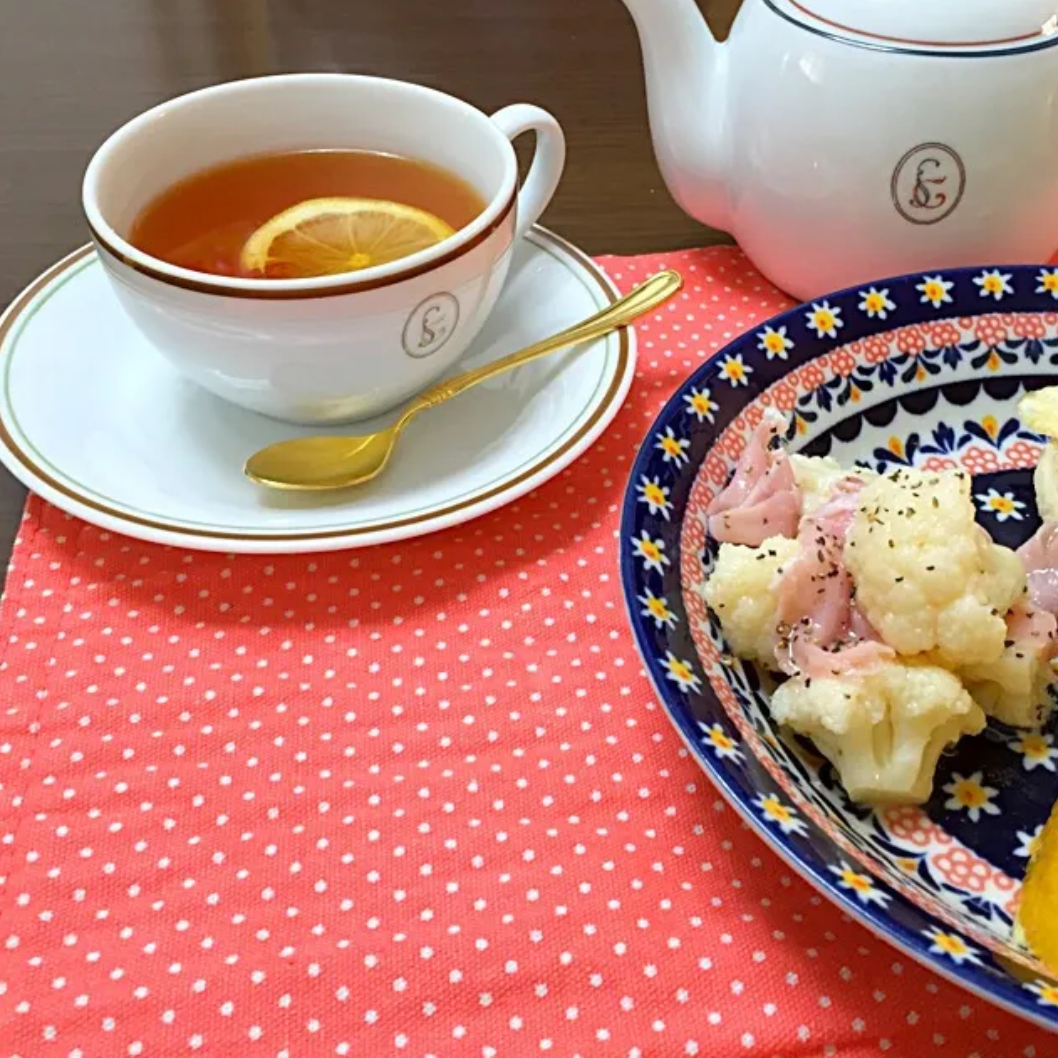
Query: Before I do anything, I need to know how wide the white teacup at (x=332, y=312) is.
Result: About 10.8 centimetres
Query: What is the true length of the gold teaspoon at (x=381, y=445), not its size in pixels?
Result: About 11.5 centimetres
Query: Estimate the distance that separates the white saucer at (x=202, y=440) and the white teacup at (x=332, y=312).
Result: About 5.8 centimetres
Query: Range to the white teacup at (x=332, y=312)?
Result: About 40.2 centimetres
